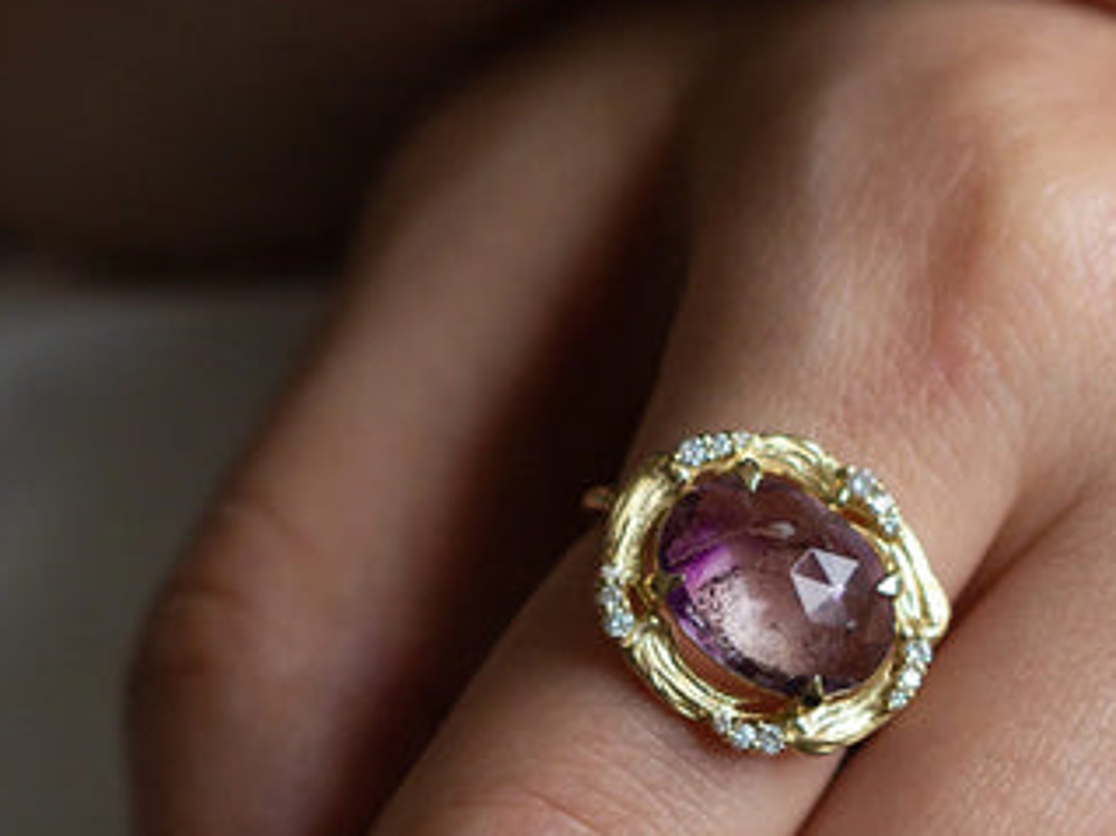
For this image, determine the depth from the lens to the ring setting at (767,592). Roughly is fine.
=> 8 inches
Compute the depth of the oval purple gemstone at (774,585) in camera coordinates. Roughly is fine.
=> 8 inches
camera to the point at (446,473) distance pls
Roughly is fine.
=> 9 inches
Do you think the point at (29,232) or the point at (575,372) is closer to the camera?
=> the point at (575,372)
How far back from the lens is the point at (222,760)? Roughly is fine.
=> 9 inches
